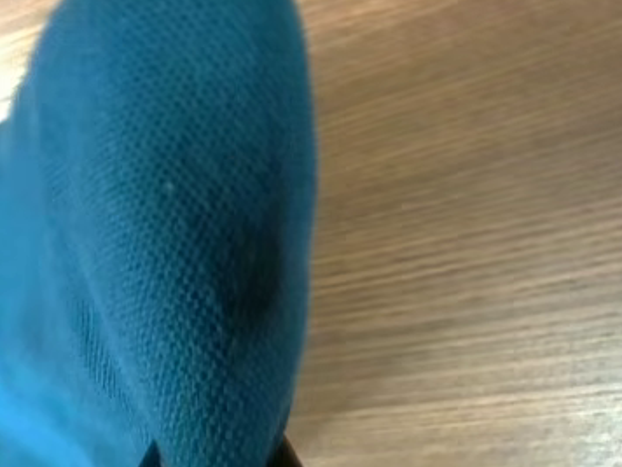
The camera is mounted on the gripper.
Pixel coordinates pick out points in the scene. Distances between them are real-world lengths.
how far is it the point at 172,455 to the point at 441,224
0.150 m

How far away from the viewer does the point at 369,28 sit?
0.198 m

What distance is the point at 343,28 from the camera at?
0.199 m

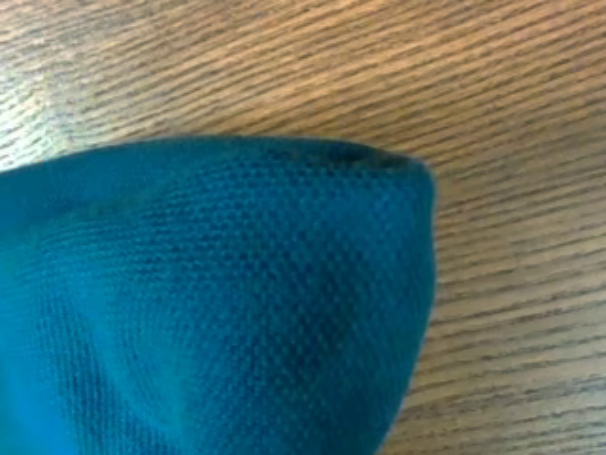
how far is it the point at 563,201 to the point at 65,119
0.112 m

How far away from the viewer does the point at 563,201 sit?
0.130 m

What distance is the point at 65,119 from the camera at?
0.143 m

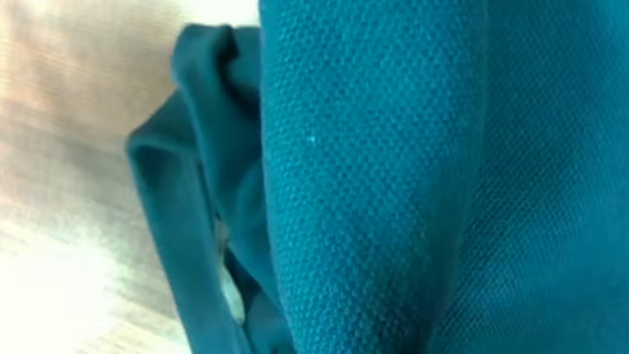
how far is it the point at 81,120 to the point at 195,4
0.089 m

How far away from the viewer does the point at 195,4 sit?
0.257 m

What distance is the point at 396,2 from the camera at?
0.077 m

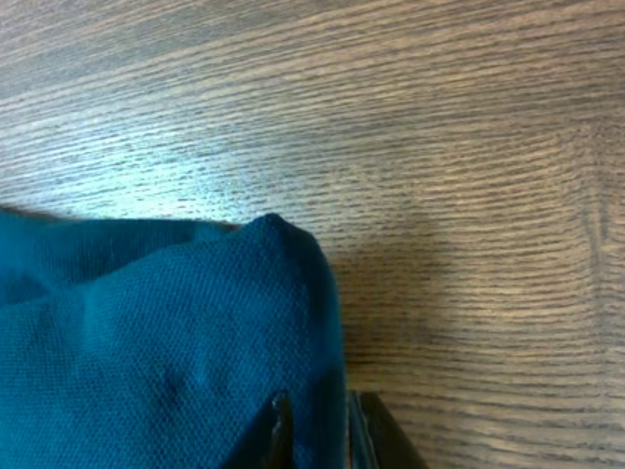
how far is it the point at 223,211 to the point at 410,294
0.066 m

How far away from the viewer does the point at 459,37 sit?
0.129 m

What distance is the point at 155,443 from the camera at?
0.119 m

